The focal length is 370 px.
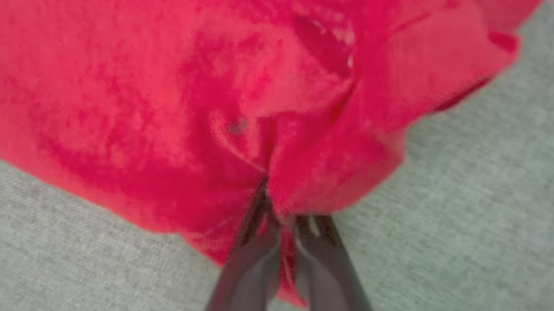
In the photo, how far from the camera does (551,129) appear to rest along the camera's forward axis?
3.47 inches

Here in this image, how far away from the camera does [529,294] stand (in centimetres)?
9.8

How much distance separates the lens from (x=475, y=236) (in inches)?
3.75

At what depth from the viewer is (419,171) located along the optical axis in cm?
9.3

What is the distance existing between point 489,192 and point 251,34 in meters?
0.070

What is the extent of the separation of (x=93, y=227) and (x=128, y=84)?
0.043 m

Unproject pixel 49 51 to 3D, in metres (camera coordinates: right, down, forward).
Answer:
(-0.056, -0.025, 0.091)

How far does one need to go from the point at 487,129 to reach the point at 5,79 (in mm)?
121

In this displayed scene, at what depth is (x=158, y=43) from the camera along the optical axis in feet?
0.284

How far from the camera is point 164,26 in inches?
3.36

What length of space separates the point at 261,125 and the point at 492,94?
0.055m

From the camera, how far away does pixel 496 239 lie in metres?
0.095

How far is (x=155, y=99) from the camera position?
9.1 cm

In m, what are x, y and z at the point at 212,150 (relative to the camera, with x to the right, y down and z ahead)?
(-0.016, -0.001, 0.093)

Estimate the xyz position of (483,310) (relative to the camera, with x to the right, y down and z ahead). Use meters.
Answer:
(0.057, 0.043, 0.100)

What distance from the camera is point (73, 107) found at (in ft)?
0.310

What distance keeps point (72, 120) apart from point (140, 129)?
0.060 ft
